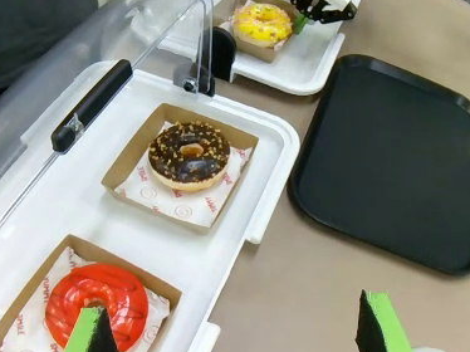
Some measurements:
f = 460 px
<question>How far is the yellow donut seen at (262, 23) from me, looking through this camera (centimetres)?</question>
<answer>Approximately 68.4 centimetres.</answer>
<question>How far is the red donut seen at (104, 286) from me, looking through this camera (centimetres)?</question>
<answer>Approximately 40.0 centimetres.</answer>
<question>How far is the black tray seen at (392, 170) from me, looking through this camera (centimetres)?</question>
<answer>Approximately 56.3 centimetres.</answer>
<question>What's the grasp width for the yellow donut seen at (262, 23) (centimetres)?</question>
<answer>Approximately 9.2 centimetres.</answer>
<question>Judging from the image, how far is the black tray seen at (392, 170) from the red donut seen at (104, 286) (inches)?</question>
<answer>Approximately 15.2 inches.</answer>
